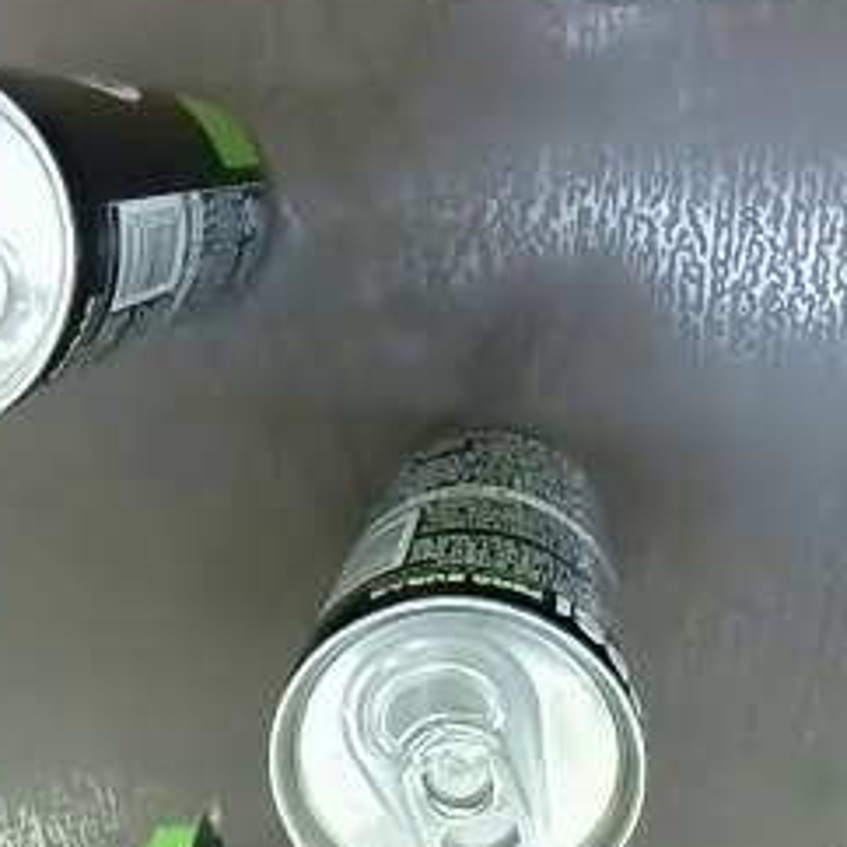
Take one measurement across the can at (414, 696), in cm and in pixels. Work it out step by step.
Physical size ≈ 4.8 cm
Opposite edges: (274, 725), (620, 655)
Size in pixels = sqrt((620 - 274)^2 + (725 - 655)^2) = 353 px
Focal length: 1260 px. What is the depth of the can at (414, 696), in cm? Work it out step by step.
Depth = focal length * physical size / size in pixels = 1260 * 4.8 / 353 = 17.1 cm
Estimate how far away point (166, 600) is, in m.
0.290
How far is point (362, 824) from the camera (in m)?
0.172
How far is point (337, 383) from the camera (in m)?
0.276
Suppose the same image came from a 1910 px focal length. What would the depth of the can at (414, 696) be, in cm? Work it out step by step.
Depth = focal length * physical size / size in pixels = 1910 * 4.8 / 353 = 26.0 cm
